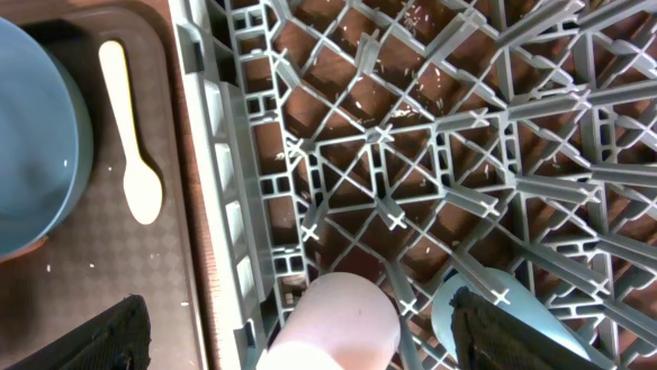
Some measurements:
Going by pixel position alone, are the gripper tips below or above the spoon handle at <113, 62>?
Below
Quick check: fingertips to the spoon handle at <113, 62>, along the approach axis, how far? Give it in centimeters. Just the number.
26.0
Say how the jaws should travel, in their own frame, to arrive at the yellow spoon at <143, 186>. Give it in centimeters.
13.5 to the left, 5.9 down, 22.4 forward
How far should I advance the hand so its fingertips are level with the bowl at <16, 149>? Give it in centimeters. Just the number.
25.2
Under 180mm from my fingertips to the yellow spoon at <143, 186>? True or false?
False
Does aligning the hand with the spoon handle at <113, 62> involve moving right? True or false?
False
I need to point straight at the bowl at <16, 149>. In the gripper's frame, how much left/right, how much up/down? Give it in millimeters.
262 to the left, 33 down
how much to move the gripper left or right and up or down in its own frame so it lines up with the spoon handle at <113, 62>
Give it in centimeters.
15.8 to the left, 4.3 up
